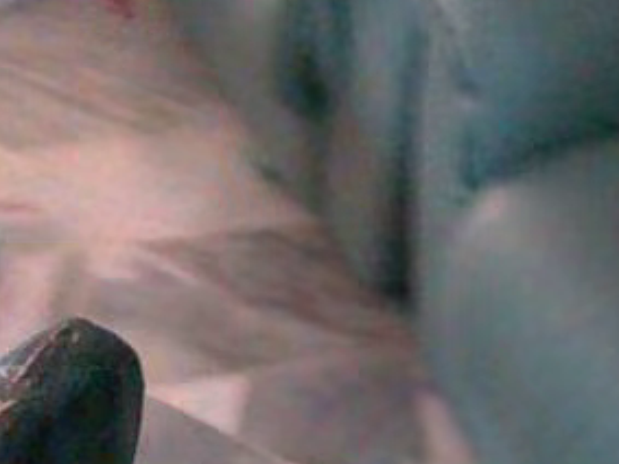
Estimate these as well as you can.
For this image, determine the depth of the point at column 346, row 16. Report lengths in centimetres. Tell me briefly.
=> The camera sees the point at column 346, row 16 at a depth of 105.2 cm.
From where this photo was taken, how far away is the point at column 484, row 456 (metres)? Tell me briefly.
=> The estimated depth of the point at column 484, row 456 from the camera is 0.903 m.
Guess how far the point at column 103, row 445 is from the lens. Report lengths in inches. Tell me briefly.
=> The point at column 103, row 445 lies at roughly 3.5 in from the camera.
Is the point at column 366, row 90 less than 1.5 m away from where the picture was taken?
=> Yes.
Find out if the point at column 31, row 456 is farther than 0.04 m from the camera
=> Yes.
